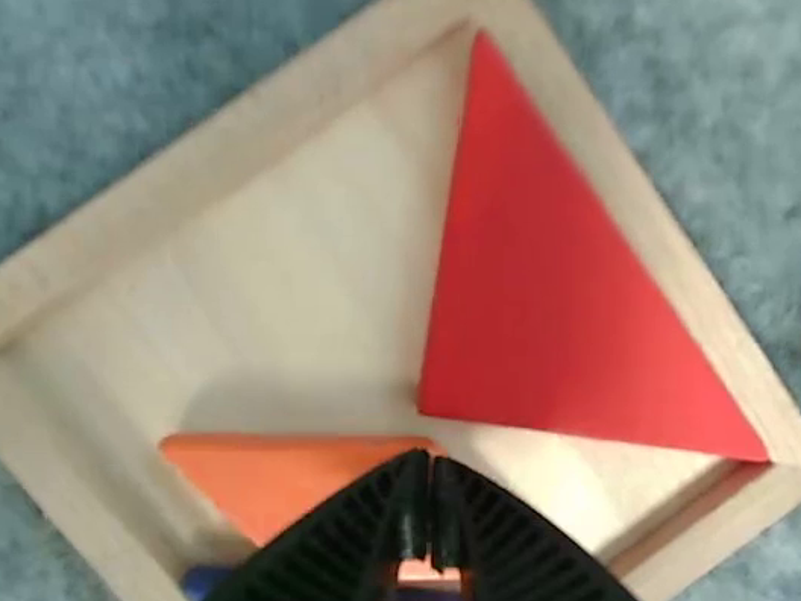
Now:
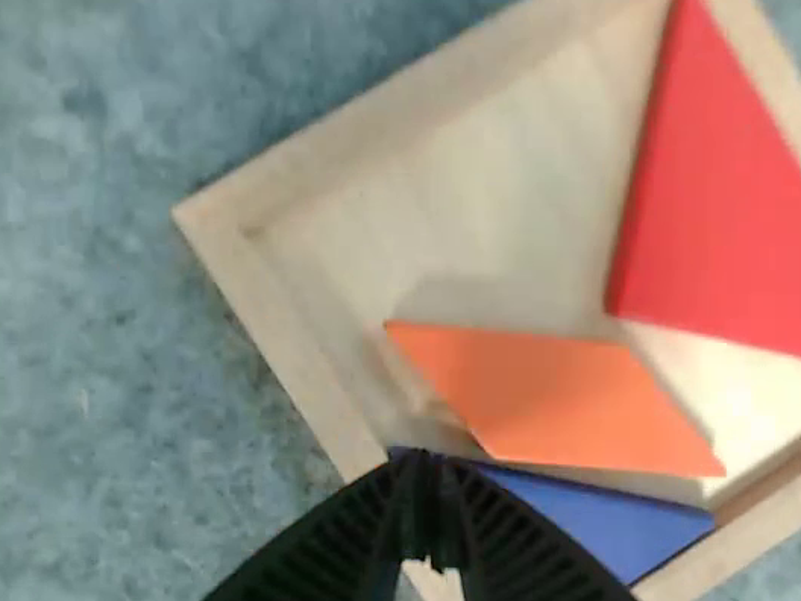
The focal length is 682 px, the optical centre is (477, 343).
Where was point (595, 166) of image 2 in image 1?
[398, 242]
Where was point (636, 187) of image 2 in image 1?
[440, 267]
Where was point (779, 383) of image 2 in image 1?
[617, 462]
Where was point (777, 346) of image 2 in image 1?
[605, 432]
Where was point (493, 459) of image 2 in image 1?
hidden
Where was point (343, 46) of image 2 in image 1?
[95, 123]
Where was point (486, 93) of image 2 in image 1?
[261, 170]
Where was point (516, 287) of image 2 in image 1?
[319, 382]
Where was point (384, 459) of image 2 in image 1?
[174, 588]
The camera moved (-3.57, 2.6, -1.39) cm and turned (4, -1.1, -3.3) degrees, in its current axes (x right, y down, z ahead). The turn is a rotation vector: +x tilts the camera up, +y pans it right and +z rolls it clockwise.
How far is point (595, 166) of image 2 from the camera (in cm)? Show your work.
Match in image 1: (398, 242)
Lens distortion: small
With the camera's turn undone = (398, 242) rotated by (-4, 1.1, 3.3) degrees = (416, 286)
Shift in x = 416 - 595 = -179 px
Pixels from centre = 416 - 477 = -61 px
Depth = (focal length × move right - pixels from centre × move ahead) / shift = (682 × (-3.57) - (-61) × (-1.39)) / (-179) = (-2434.74 - 84.79) / (-179) = -2519.53 / (-179) = 14.1 cm
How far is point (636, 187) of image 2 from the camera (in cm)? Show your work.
Match in image 1: (440, 267)
Lens distortion: small
With the camera's turn undone = (440, 267) rotated by (-4, 1.1, 3.3) degrees = (456, 313)
Shift in x = 456 - 636 = -180 px
Pixels from centre = 456 - 477 = -21 px
Depth = (focal length × move right - pixels from centre × move ahead) / shift = (682 × (-3.57) - (-21) × (-1.39)) / (-180) = (-2434.74 - 29.19) / (-180) = -2463.93 / (-180) = 13.7 cm
